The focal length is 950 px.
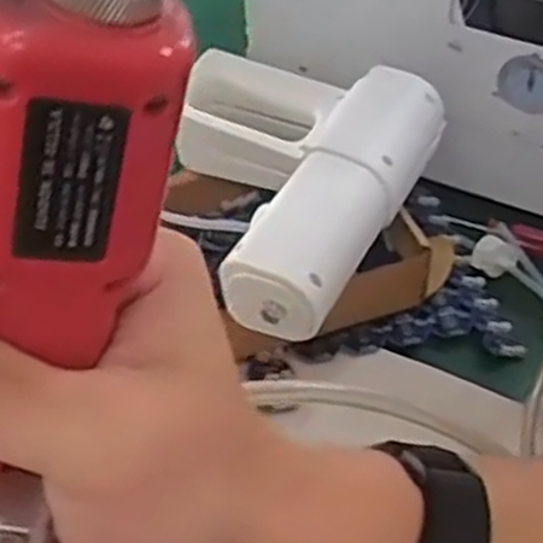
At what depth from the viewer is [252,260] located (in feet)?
1.72

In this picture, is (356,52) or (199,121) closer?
(199,121)

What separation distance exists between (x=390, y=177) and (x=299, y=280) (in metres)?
0.10

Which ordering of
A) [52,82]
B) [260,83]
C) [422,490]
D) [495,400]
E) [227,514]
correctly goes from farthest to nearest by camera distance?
[260,83]
[495,400]
[422,490]
[227,514]
[52,82]

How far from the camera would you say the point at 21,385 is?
200mm

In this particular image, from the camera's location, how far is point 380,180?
0.58m

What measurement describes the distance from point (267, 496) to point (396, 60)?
514 millimetres

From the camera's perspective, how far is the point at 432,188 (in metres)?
0.74

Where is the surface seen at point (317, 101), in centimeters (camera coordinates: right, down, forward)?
(3.2, -11.7, 65.0)

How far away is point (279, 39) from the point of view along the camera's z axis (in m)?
0.73

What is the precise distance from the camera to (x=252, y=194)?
2.239 feet

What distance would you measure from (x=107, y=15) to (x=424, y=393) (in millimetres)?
470

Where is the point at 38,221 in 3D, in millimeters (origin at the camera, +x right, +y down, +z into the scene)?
(-45, -10, 187)

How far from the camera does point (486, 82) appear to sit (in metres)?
0.67

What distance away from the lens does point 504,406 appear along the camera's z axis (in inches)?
22.80

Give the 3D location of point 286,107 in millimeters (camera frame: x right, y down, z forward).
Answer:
(10, -115, 660)

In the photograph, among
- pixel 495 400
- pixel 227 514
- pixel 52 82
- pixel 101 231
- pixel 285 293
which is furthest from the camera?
pixel 495 400

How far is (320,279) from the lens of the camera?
529 mm

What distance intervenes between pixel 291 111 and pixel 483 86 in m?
0.14

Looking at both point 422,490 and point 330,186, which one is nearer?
point 422,490

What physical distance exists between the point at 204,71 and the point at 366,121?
138 millimetres

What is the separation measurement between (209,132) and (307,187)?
103mm

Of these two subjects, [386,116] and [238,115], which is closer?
[386,116]
